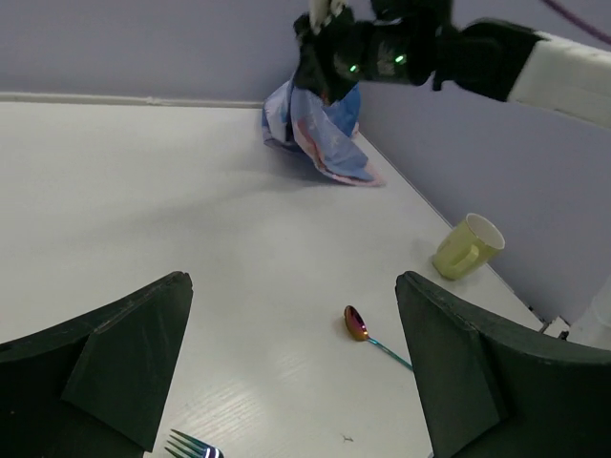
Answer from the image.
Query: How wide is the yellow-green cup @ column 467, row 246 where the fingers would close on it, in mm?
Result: It measures about 78 millimeters.
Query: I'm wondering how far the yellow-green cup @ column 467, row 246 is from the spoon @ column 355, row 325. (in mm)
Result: It comes to 265 millimeters.
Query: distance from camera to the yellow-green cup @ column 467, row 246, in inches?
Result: I'd say 25.0 inches.
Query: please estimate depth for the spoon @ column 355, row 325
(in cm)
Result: It's 50.7 centimeters away.
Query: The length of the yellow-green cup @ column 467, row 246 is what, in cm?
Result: 12.9 centimeters.
